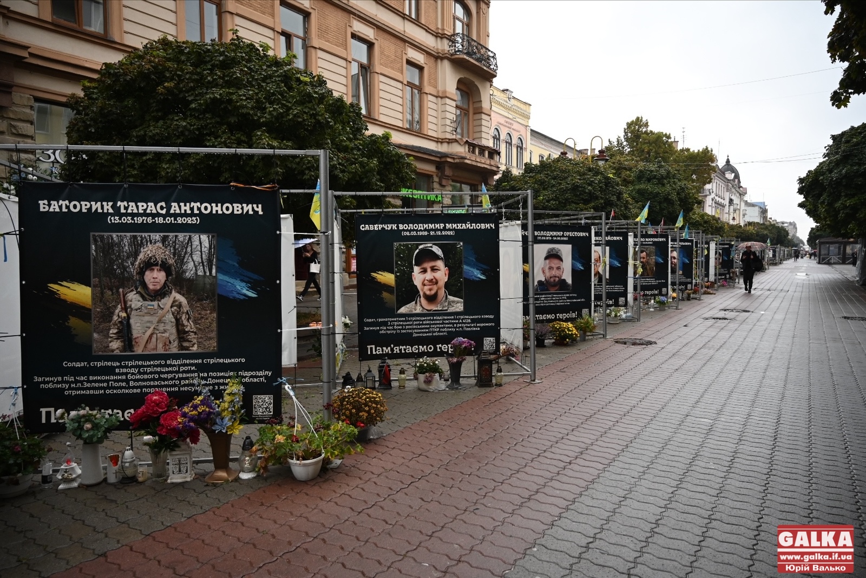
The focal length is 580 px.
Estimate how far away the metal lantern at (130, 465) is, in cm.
586.3
